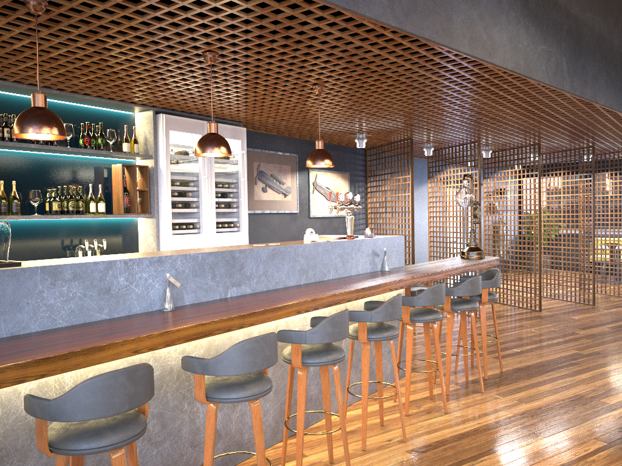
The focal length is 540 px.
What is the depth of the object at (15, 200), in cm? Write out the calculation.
Endpoints: (14, 180), (15, 215)
Real size ≈ 28.0 cm
Apparent size = sqrt((15 - 14)^2 + (215 - 180)^2) = 35 px
Distance from the camera = focal length * real size / apparent size = 540 * 28.0 / 35 = 432.0 cm
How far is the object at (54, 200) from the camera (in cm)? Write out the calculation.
Endpoints: (55, 189), (55, 214)
Real size ≈ 21.6 cm
Apparent size = 214 - 189 = 25 px
Distance from the camera = focal length * real size / apparent size = 540 * 21.6 / 25 = 466.6 cm
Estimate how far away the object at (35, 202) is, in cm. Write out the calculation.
Endpoints: (35, 189), (35, 215)
Real size ≈ 21.2 cm
Apparent size = 215 - 189 = 26 px
Distance from the camera = focal length * real size / apparent size = 540 * 21.2 / 26 = 440.3 cm
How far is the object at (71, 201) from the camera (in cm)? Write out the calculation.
Endpoints: (72, 185), (72, 214)
Real size ≈ 24.9 cm
Apparent size = 214 - 185 = 29 px
Distance from the camera = focal length * real size / apparent size = 540 * 24.9 / 29 = 463.7 cm
